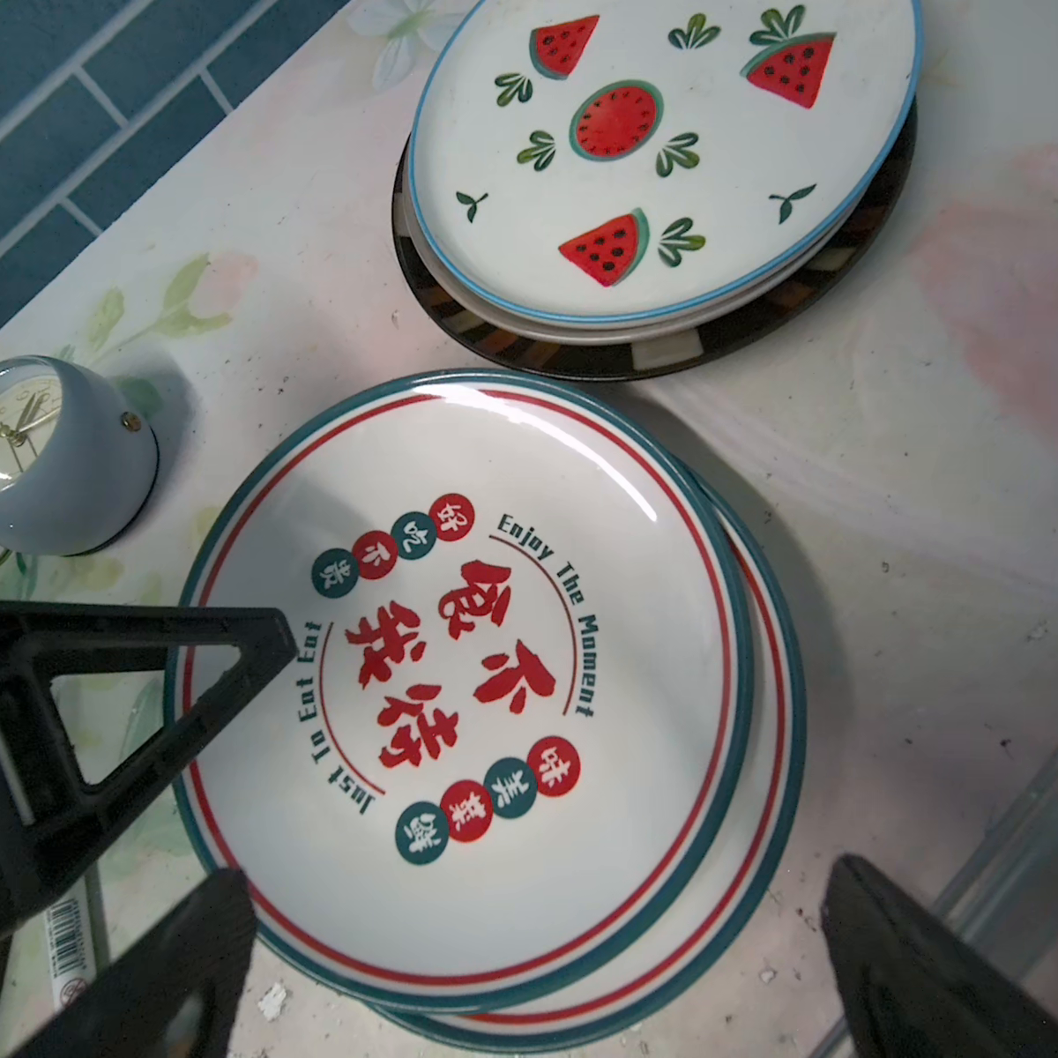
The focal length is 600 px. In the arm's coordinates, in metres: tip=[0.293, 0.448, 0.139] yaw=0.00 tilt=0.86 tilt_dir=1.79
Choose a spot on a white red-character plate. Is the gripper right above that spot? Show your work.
White red-character plate: at (465, 795)
Spot straight below the gripper: (603, 847)
Offset right in the picture ≈ -0.048 m
Offset up in the picture ≈ 0.015 m
Picture right, in the arm's axes = (cos(yaw), sin(yaw)) = (cos(0.00), sin(0.00)) = (1.000, 0.000)
Picture up, in the arm's axes = (-sin(yaw), cos(yaw)) = (0.000, 1.000)
Move = offset right · picture right + offset up · picture up = -0.048 · (1.000, 0.000) + 0.015 · (0.000, 1.000) = (-0.048, 0.015) m
Target = tip + move = (0.293, 0.448) + (-0.048, 0.015) = (0.245, 0.463) m
Length of the move = √((-0.048)² + 0.015²) = 0.050 m
Lined up (within 0.02 m)? 0.050 ≥ 0.02, so no
